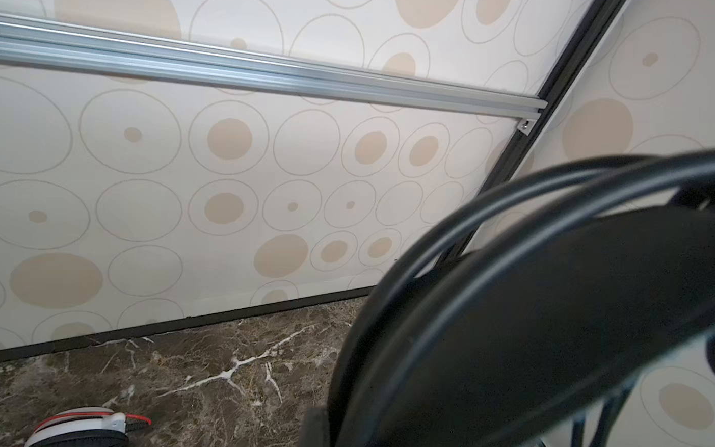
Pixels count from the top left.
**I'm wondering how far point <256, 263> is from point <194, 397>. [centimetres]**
22.1

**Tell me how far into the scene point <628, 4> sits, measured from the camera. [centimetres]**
56.2

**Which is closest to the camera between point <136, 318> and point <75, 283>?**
point <75, 283>

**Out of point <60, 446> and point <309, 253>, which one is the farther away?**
point <309, 253>

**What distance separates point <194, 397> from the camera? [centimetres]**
49.6

